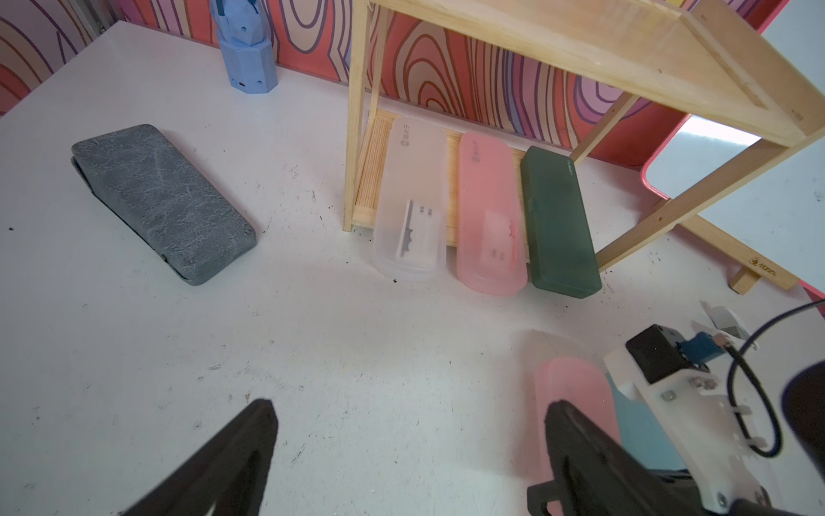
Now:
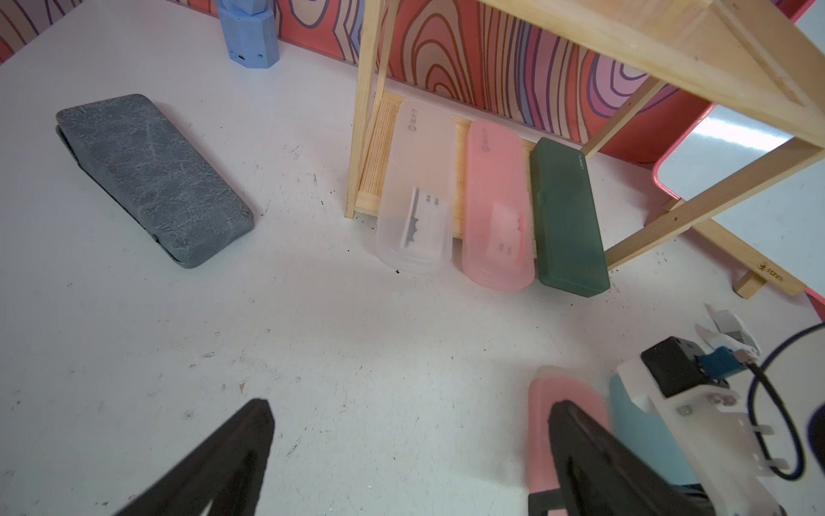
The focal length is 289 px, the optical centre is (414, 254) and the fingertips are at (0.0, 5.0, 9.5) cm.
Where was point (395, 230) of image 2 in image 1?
[391, 241]
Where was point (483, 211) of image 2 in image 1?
[475, 219]
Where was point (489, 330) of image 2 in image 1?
[486, 334]
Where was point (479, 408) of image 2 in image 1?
[477, 411]
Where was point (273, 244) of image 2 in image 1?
[275, 259]
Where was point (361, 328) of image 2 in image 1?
[361, 337]
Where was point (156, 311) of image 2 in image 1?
[165, 327]
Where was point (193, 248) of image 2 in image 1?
[199, 266]
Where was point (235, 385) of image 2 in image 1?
[241, 395]
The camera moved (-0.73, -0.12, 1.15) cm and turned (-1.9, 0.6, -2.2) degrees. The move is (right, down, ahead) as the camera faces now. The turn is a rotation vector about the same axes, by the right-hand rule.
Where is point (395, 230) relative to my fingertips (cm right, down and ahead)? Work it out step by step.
In image 1: (391, 241)
Lens distortion: small
With the camera's turn undone = (391, 241) rotated by (1.9, -0.6, 2.2) degrees = (389, 230)
Shift in x = 389 - 395 = -6 px, too small to triangulate
Estimated depth ≈ 27.5 cm
Right of the camera ≈ -1.8 cm
Down from the camera ≈ -2.1 cm
From the fingertips = (right, down, depth) - fingertips = (-1.8, -2.1, 27.5) - (0.0, 5.0, 9.5) = (-1.8, -7.1, 18.0) cm
Would closing now pinch that exact spot? no
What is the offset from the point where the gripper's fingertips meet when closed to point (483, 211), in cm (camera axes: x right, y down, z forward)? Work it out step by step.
In image 1: (475, 219)
Lens distortion: small
With the camera's turn undone = (475, 219) rotated by (1.9, -0.6, 2.2) degrees = (474, 212)
Shift in x = 474 - 483 = -9 px, too small to triangulate
Estimated depth ≈ 31.3 cm
Right of the camera ≈ 7.5 cm
Down from the camera ≈ -4.3 cm
From the fingertips = (right, down, depth) - fingertips = (7.5, -4.3, 31.3) - (0.0, 5.0, 9.5) = (7.5, -9.3, 21.8) cm
Would closing now pinch that exact spot? no
